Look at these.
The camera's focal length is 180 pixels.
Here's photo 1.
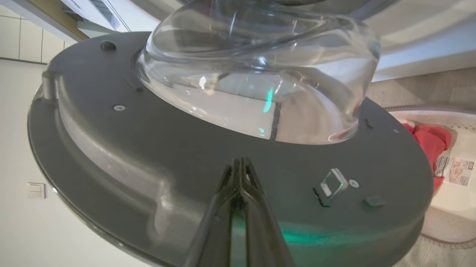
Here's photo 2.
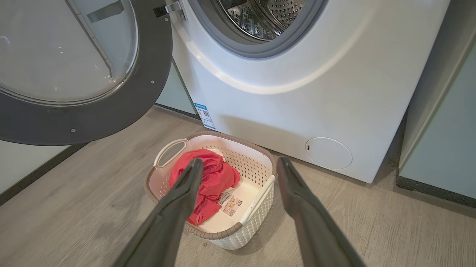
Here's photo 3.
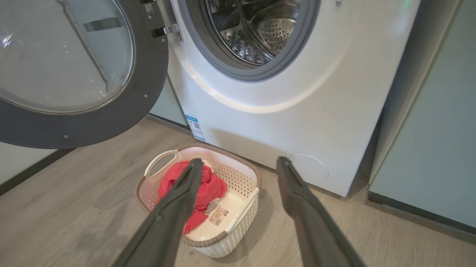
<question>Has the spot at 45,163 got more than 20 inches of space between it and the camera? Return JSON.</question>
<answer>{"answer": true}</answer>
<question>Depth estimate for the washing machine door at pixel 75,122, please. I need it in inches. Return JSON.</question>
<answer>{"answer_in": 15.7}</answer>
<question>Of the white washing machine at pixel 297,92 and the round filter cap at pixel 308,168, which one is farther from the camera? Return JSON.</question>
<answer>{"answer": "round filter cap"}</answer>
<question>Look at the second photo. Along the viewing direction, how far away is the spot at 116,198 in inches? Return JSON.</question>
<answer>{"answer_in": 24.4}</answer>
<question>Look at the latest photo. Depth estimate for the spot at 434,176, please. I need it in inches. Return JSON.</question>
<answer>{"answer_in": 12.7}</answer>
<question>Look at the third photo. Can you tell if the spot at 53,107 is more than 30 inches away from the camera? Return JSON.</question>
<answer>{"answer": false}</answer>
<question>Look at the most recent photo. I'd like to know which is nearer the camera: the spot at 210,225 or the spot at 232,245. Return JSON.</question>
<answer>{"answer": "spot at 232,245"}</answer>
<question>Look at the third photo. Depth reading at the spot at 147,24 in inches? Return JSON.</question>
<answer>{"answer_in": 17.0}</answer>
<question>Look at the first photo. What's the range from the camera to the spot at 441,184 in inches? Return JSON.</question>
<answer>{"answer_in": 14.8}</answer>
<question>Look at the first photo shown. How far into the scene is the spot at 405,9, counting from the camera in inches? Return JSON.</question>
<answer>{"answer_in": 9.9}</answer>
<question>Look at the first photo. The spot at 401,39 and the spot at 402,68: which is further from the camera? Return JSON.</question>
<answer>{"answer": "spot at 402,68"}</answer>
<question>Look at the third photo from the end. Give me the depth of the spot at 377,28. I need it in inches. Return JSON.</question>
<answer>{"answer_in": 12.2}</answer>
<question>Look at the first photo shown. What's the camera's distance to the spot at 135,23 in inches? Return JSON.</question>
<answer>{"answer_in": 14.5}</answer>
